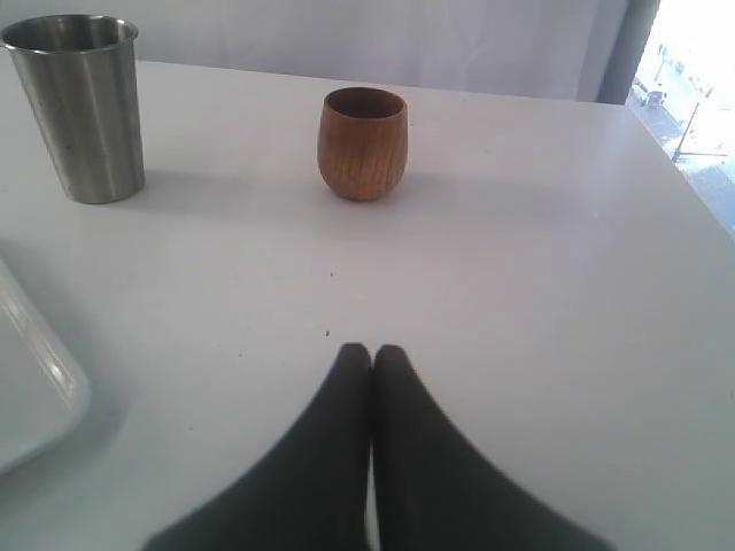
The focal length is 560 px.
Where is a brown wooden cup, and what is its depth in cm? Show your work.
Pixel: (362, 141)
Endpoints: (362, 86), (362, 201)
Size in the image = 201 - 86 = 115 px
True size: about 9.7 cm
Distance from the camera = focal length * true size / size in the image = 560 * 9.7 / 115 = 47.2 cm
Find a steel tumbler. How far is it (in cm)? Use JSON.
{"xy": [78, 106], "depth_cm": 40.1}
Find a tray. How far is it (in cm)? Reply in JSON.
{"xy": [29, 385], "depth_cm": 30.8}
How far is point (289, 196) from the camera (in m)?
0.486
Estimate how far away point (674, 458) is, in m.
0.299
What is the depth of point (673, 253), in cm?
45.5
